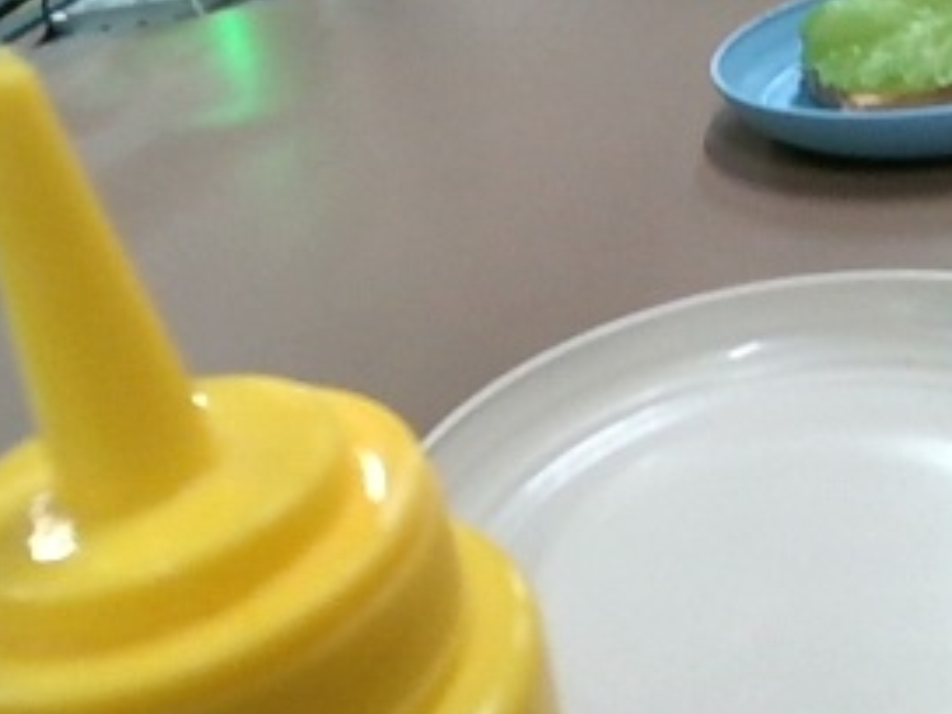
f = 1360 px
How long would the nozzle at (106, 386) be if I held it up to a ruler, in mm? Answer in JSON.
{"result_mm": 27}
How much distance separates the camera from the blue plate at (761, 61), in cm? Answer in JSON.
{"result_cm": 58.2}
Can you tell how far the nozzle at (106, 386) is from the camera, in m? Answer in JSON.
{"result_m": 0.082}
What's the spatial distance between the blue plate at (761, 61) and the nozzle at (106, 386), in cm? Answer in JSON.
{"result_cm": 53.7}
